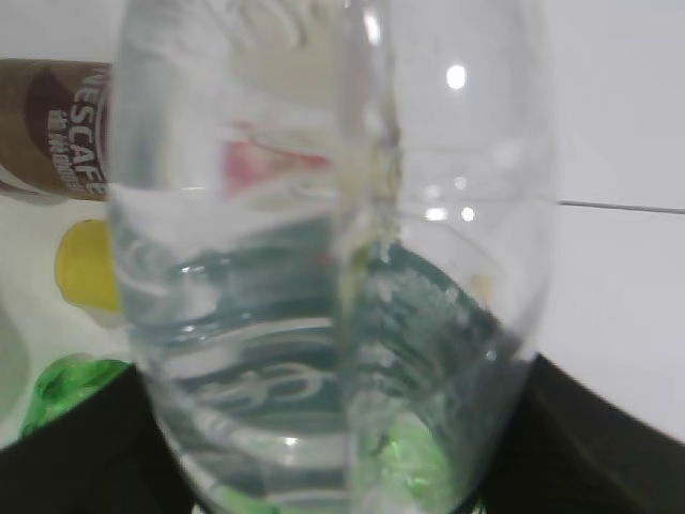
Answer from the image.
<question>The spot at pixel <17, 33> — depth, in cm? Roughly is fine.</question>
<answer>23</answer>
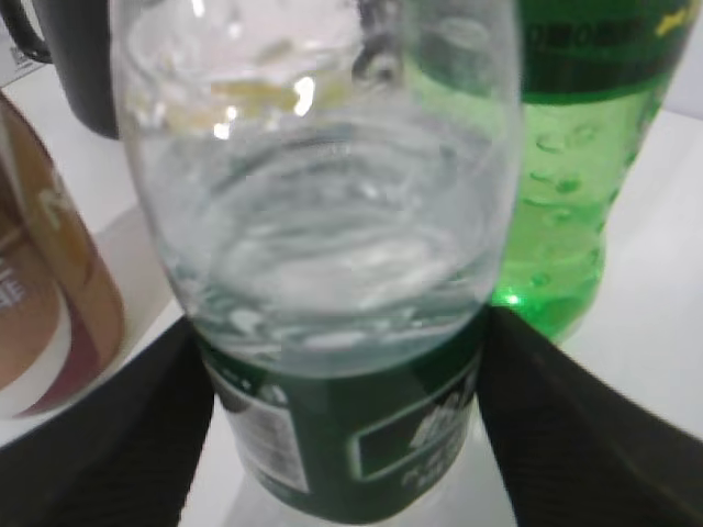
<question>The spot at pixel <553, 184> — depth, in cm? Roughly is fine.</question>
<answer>12</answer>
